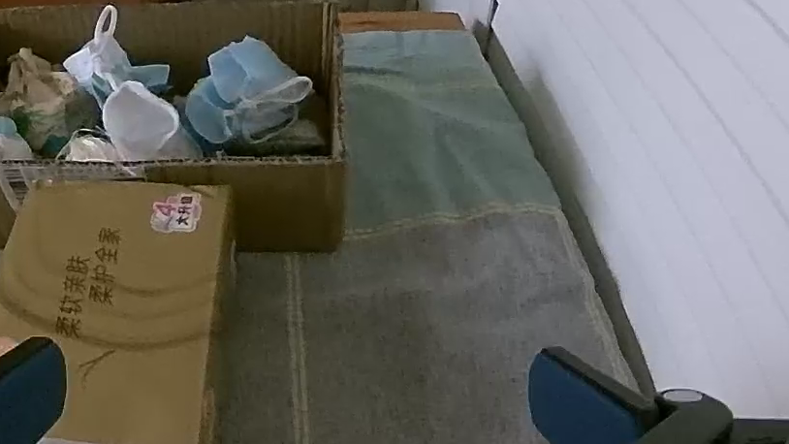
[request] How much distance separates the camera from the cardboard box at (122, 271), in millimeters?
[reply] Maybe 275 millimeters.
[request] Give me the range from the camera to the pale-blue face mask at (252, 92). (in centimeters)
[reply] About 35.8 centimeters.
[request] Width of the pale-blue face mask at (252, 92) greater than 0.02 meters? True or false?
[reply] True
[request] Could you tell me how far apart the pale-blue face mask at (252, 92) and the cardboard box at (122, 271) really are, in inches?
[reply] That's roughly 4.9 inches.
